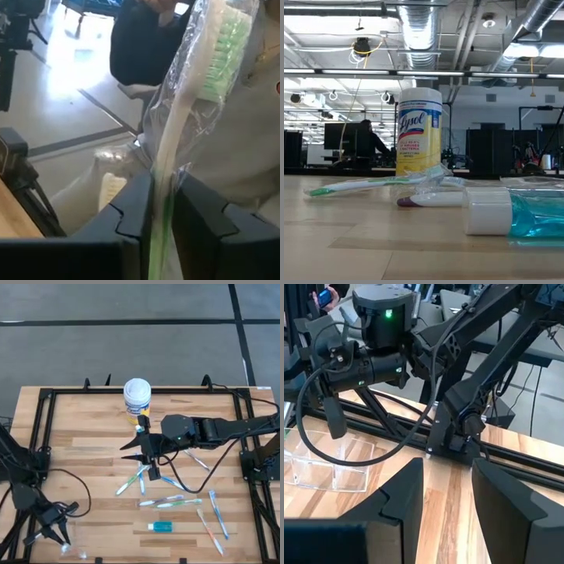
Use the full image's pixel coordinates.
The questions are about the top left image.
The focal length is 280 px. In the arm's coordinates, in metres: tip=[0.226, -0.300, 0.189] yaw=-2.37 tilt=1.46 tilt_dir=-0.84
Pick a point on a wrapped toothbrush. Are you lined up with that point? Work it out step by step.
Wrapped toothbrush: pixel (204, 46)
Going straight down, the gripper lands at: (162, 175)
Gap right in the picture ≈ -0.002 m
Gap up in the picture ≈ 0.004 m
Picture right, in the arm's axes = (cos(yaw), sin(yaw)) = (cos(-2.37), sin(-2.37)) = (-0.717, -0.697)
Picture up, in the arm's axes = (-sin(yaw), cos(yaw)) = (0.697, -0.717)
Move = gap right · picture right + gap up · picture up = -0.002 · (-0.717, -0.697) + 0.004 · (0.697, -0.717) = (0.004, -0.001) m
New position = tip + move = (0.226, -0.300) + (0.004, -0.001) = (0.230, -0.301) m
Length of the move = √(0.004² + (-0.001)²) = 0.004 m
Lined up (within 0.02 m)? 0.004 < 0.02, so yes
